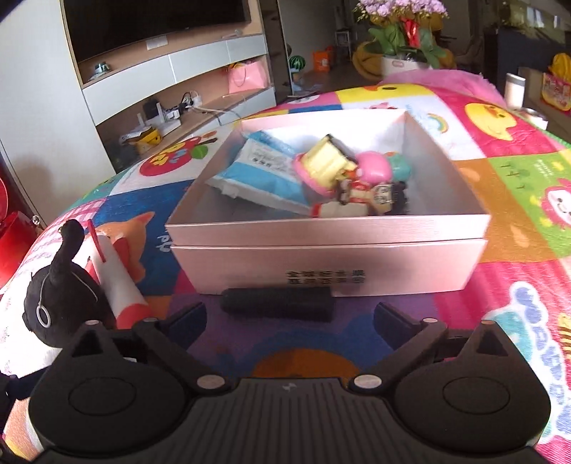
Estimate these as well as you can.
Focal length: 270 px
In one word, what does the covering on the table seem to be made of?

Fabric

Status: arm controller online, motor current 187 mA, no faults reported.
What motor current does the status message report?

187 mA

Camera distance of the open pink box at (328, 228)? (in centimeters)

It's about 13.8 cm away.

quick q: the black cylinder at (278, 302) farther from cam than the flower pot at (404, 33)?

No.

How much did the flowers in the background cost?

The photo can't show what the flowers cost, so I can't tell.

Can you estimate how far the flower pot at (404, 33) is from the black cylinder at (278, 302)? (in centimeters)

Straight line: 122.1 cm.

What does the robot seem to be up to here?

It seems to be reaching toward the things on the table, perhaps to pick up the dark object between its fingers.

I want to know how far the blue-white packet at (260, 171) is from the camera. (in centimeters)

Roughly 21.7 cm from the viewpoint.

